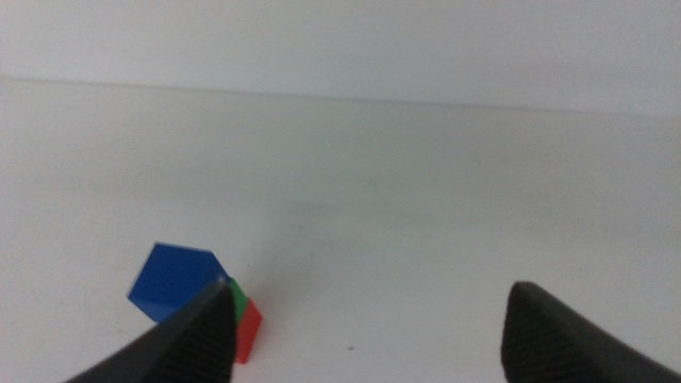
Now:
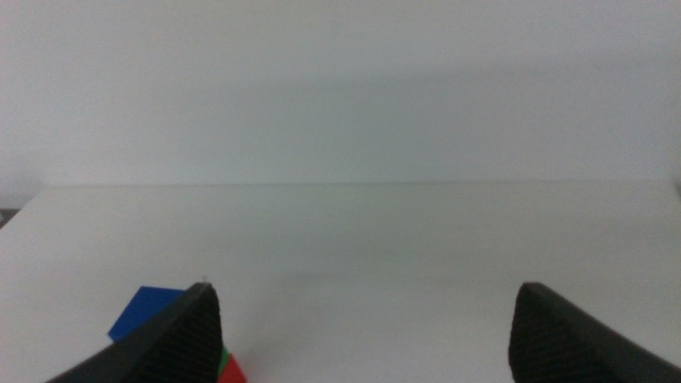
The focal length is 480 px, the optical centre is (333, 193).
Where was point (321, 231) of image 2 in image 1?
[332, 158]
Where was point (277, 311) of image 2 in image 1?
[289, 246]
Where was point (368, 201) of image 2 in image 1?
[381, 127]
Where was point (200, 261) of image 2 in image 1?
[203, 185]
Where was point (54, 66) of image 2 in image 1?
out of view
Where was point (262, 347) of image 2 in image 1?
[277, 284]
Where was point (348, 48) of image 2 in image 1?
out of view
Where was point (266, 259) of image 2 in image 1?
[274, 187]
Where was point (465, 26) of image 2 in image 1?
out of view
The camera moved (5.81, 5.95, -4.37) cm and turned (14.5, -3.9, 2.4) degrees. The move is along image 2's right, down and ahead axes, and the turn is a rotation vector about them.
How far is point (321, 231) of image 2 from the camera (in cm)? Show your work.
In image 1: (332, 158)
Lens distortion: small
Corrected for the turn = (332, 158) rotated by (-14.5, 3.9, -2.4) degrees = (366, 280)
Disparity in y = 280 − 231 = 49 px
Pixels from centre = 280 − 193 = 87 px
Depth = (focal length × move down − pixels from centre × move ahead) / disparity = (480 × 5.95 − 87 × (-4.37)) / 49 = (2856 − (-380.19)) / 49 = 3236.19 / 49 = 66.0 cm
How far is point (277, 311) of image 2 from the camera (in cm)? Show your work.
In image 1: (289, 246)
Lens distortion: small
Corrected for the turn = (289, 246) rotated by (-14.5, 3.9, -2.4) degrees = (325, 376)
Disparity in y = 376 − 311 = 65 px
Pixels from centre = 376 − 193 = 183 px
Depth = (focal length × move down − pixels from centre × move ahead) / disparity = (480 × 5.95 − 183 × (-4.37)) / 65 = (2856 − (-799.71)) / 65 = 3655.71 / 65 = 56.2 cm
